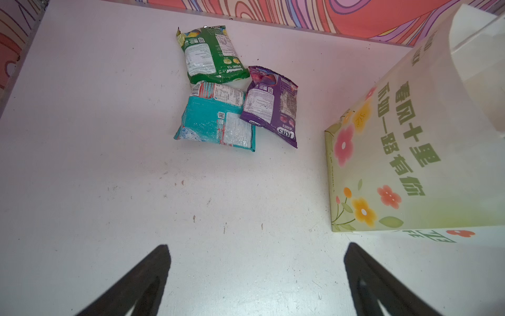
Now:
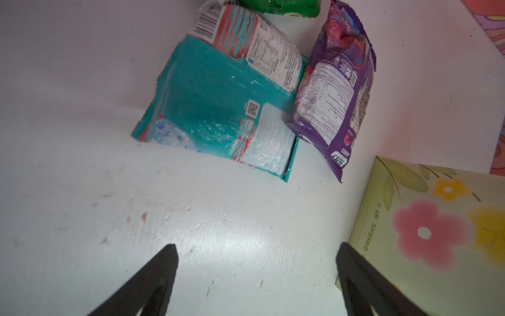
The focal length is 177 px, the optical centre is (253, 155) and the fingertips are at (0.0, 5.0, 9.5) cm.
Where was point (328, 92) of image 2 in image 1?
[257, 98]
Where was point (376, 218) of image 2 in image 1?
[331, 162]
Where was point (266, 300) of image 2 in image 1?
[270, 241]
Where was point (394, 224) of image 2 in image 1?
[335, 154]
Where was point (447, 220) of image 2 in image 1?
[347, 130]
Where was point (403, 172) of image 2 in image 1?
[334, 127]
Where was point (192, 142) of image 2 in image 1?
[197, 135]
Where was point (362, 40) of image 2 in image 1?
[270, 75]
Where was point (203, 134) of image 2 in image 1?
[201, 130]
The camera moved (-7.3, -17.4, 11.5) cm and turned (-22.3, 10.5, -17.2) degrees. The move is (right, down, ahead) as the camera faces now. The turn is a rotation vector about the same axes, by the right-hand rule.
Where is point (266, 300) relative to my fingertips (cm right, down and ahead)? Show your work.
In image 1: (270, 241)
Lens distortion: small
With the camera's turn undone = (270, 241) rotated by (22.3, -10.5, 17.2) degrees = (223, 164)
Shift in y = 164 − 300 = -136 px
Pixels from centre = 164 − 155 = 9 px
Depth = (focal length × move down − pixels from centre × move ahead) ÷ shift = (177 × (-17.4) − 9 × 11.5) ÷ (-136) = (-3079.8 − 103.5) ÷ (-136) = -3183.3 ÷ (-136) = 23.4 cm
Right of the camera ≈ 1.7 cm
Down from the camera ≈ 18.0 cm
From the fingertips = (right, down, depth) − fingertips = (1.7, 18.0, 23.4) − (0.0, 5.0, 9.5) = (1.7, 13.0, 13.9) cm
Is that point where the fingertips would close? no
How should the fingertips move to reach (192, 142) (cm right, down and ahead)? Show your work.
In image 1: (197, 135)
Lens distortion: small
With the camera's turn undone = (197, 135) rotated by (22.3, -10.5, 17.2) degrees = (169, 27)
Shift in y = 27 − 142 = -115 px
Pixels from centre = 27 − 155 = -128 px
Depth = (focal length × move down − pixels from centre × move ahead) ÷ shift = (177 × (-17.4) − (-128) × 11.5) ÷ (-115) = (-3079.8 − (-1472)) ÷ (-115) = -1607.8 ÷ (-115) = 14.0 cm
Right of the camera = (x − centre x) × depth ÷ focal length = (192 − 253) × 14.0 ÷ 177 = -4.8 cm
Down from the camera = (y − centre y) × depth ÷ focal length = (142 − 155) × 14.0 ÷ 177 = -1.0 cm
From the fingertips = (right, down, depth) − fingertips = (-4.8, -1.0, 14.0) − (0.0, 5.0, 9.5) = (-4.8, -6.0, 4.5) cm
Is that point where the fingertips would close? no
